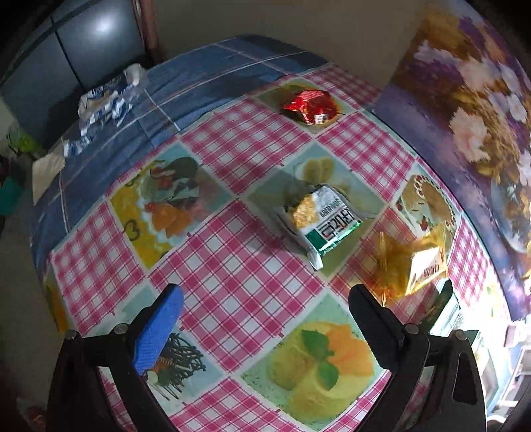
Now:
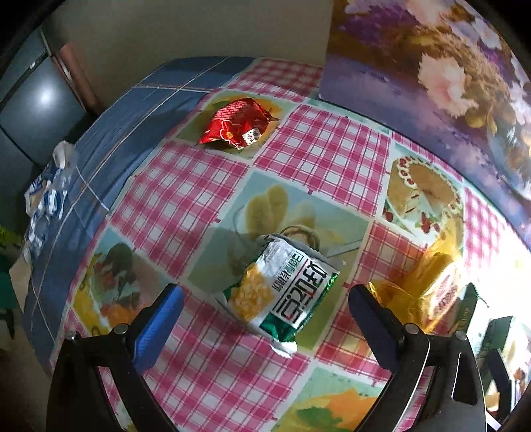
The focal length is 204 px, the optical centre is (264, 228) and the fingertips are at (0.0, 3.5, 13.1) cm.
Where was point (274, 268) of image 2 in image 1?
[323, 202]
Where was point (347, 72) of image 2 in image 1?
[399, 100]
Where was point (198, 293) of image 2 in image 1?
[253, 209]
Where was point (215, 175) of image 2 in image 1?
[285, 135]
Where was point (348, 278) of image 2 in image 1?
[363, 235]
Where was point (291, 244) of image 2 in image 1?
[336, 192]
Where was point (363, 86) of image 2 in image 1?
[408, 115]
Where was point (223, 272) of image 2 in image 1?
[277, 200]
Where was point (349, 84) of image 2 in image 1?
[397, 110]
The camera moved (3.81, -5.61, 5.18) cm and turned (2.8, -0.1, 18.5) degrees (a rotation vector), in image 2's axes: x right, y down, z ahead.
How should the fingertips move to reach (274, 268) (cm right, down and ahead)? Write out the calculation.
Match in image 1: (323, 202)
Lens distortion: small
Without the rotation = (323, 202) rotated by (-2.8, 0.1, -18.5) degrees = (313, 195)
Parallax in y = 195 - 268 = -73 px
Pixels from centre = 195 - 228 = -33 px
Depth = (focal length * move down - pixels from centre * move ahead) / parallax = (204 * (-5.61) - (-33) * 5.18) / (-73) = (-1144.44 - (-170.94)) / (-73) = -973.5 / (-73) = 13.3 cm
Right of the camera = (x - centre x) * depth / focal length = (274 - 264) * 13.3 / 204 = 0.7 cm
Down from the camera = (y - centre y) * depth / focal length = (268 - 228) * 13.3 / 204 = 2.6 cm
Offset = (right, down, depth) - fingertips = (0.7, 2.6, 13.3) - (0.0, 3.5, 13.1) = (0.7, -0.9, 0.2) cm
Between the fingers? yes
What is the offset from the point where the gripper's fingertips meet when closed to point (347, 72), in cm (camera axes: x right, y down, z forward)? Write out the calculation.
Match in image 1: (399, 100)
Lens distortion: too large to triangulate
Depth by eye ~ 17.9 cm
Right of the camera ~ 10.1 cm
Down from the camera ~ -18.9 cm
Offset = (right, down, depth) - fingertips = (10.1, -18.9, 17.9) - (0.0, 3.5, 13.1) = (10.1, -22.4, 4.8) cm
Between the fingers? no
